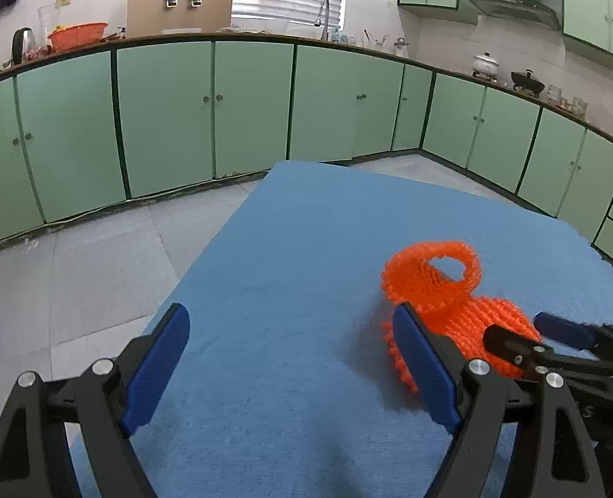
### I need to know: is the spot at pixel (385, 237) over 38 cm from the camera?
No

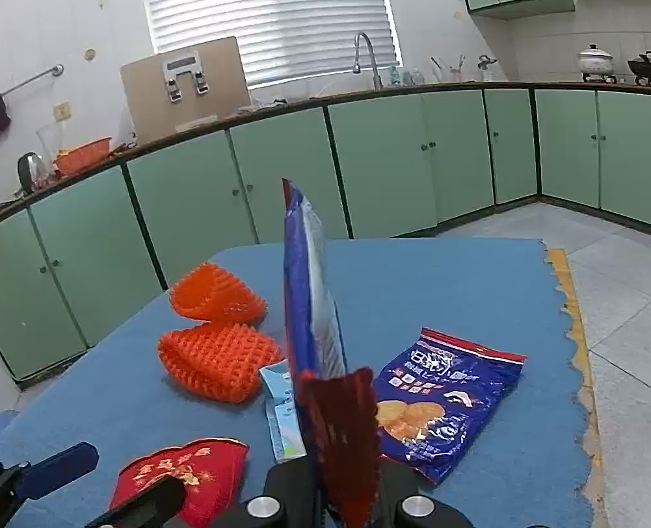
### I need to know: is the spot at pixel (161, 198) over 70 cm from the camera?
Yes

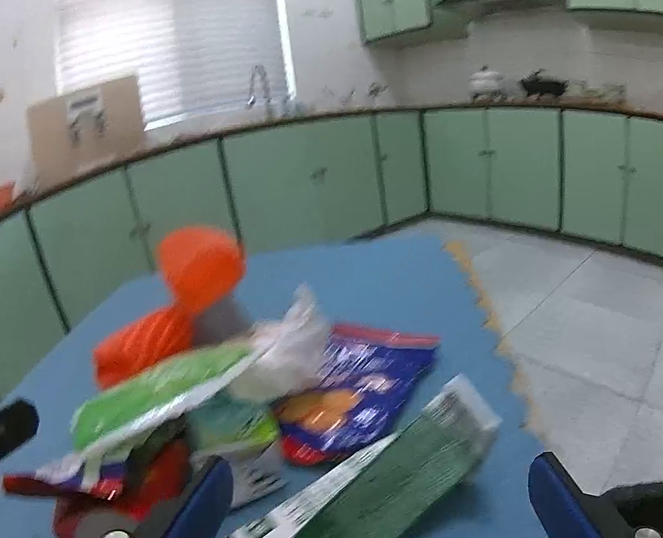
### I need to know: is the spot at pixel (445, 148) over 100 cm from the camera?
Yes

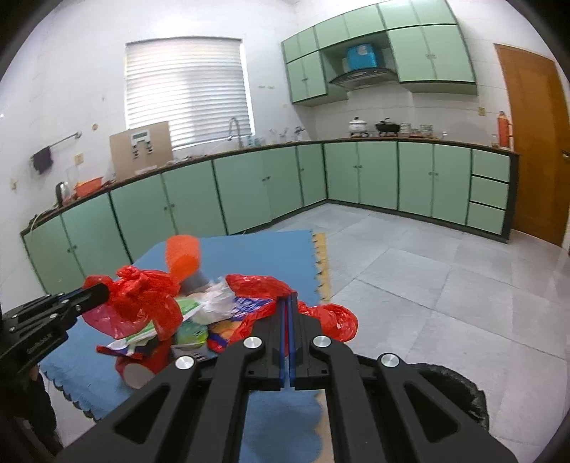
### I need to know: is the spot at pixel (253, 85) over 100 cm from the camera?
Yes

